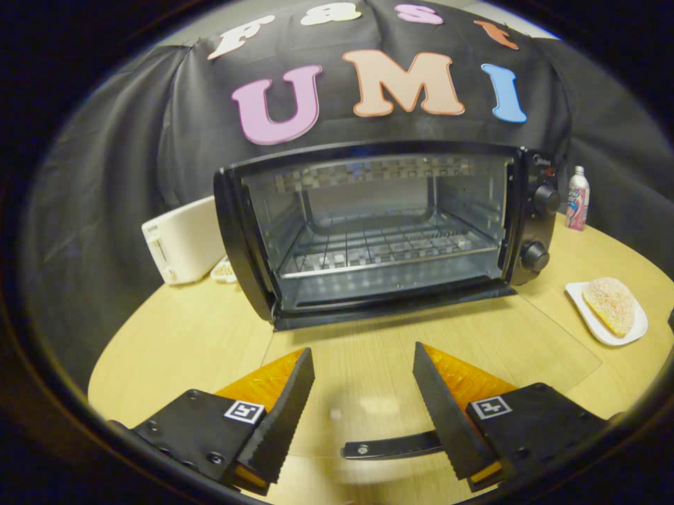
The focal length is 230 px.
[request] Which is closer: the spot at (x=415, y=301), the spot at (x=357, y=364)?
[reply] The spot at (x=357, y=364)
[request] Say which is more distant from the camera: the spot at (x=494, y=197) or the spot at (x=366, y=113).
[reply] The spot at (x=366, y=113)
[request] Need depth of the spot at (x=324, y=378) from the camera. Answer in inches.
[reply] About 7.0 inches
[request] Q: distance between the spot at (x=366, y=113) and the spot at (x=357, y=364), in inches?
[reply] About 27.5 inches
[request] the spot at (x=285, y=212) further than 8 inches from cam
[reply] Yes
